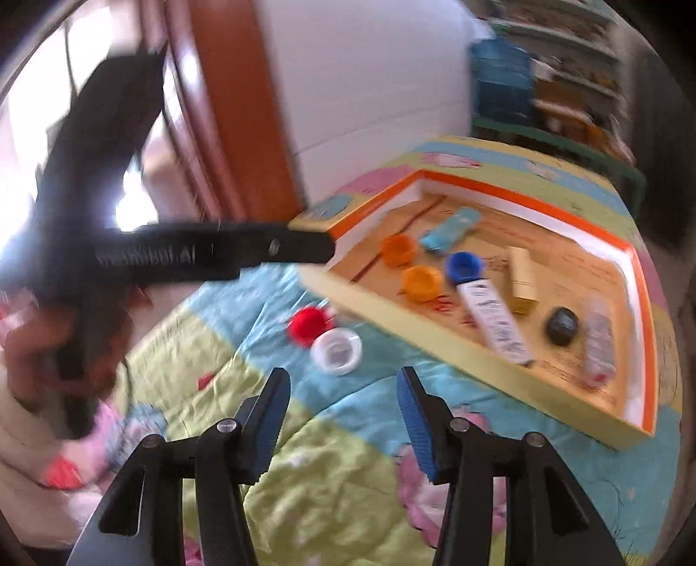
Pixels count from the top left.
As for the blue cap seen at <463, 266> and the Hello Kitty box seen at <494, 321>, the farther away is the blue cap.
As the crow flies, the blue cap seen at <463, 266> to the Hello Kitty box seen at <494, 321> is 6.1 centimeters.
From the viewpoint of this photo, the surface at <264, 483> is 12.4 centimeters away.
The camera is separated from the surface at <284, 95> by 24.5 centimeters.
